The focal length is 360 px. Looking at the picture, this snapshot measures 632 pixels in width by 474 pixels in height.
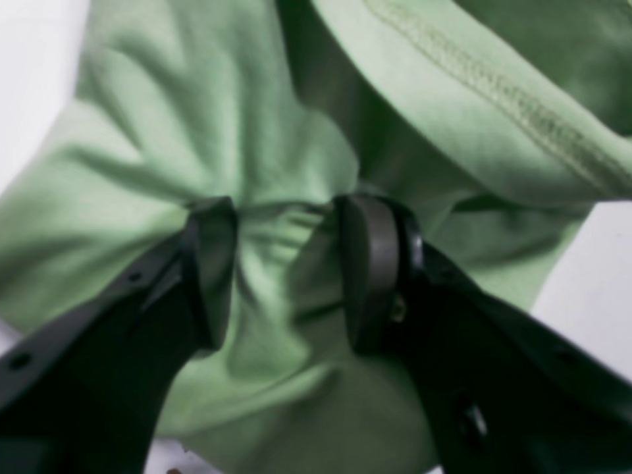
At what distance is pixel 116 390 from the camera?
2.60 inches

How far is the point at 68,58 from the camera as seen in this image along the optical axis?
0.109 meters

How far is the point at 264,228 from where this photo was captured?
0.372 ft

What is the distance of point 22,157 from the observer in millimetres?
111

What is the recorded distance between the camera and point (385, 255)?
0.270ft

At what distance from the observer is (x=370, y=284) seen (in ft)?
0.271

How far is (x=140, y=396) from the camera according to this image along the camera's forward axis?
2.92 inches

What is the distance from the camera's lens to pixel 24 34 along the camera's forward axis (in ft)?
0.346
